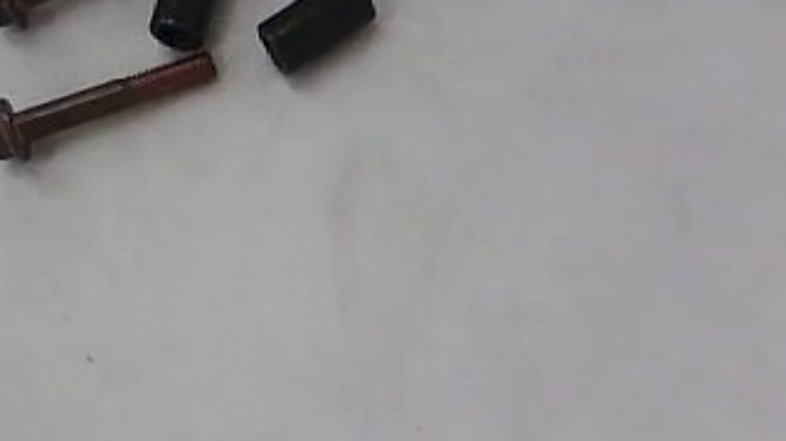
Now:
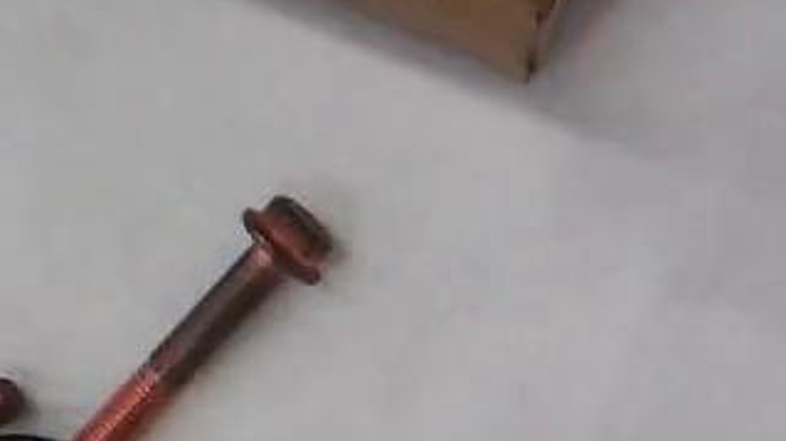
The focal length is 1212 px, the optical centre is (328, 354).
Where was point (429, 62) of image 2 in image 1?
out of view
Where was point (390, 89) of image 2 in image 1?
out of view
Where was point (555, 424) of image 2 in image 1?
out of view
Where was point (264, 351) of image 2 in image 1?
out of view
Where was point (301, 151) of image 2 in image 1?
out of view
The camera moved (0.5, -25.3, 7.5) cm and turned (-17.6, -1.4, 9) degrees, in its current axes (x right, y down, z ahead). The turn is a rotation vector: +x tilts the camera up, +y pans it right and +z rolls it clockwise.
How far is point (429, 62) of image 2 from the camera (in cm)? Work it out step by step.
Match in image 1: out of view, so can't triangulate
Estimated depth ≈ 24.5 cm
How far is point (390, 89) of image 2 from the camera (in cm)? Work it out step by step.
Match in image 1: out of view, so can't triangulate
Estimated depth ≈ 24.7 cm
